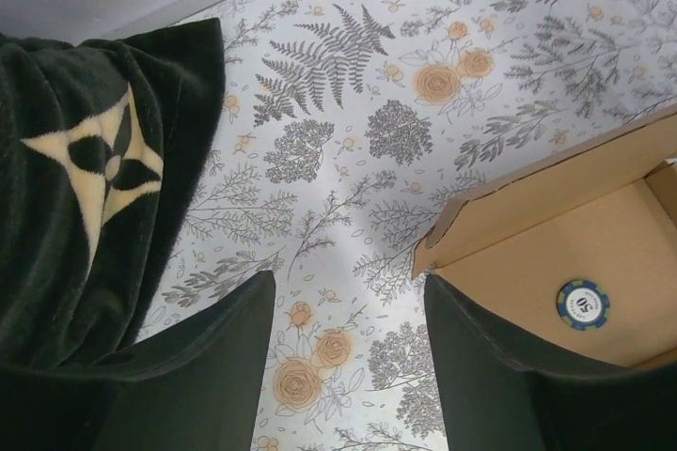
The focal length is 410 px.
Q: Assuming the camera doesn't move, which way should the box at 597,216 be pushed sideways so it sits in the horizontal centre of the image?
A: left
Q: Say the robot moves its gripper 7 centimetres forward in the direction it's pointing. Would the fingertips end up past where they'd be level with the box at 597,216? Answer yes or no.
A: no
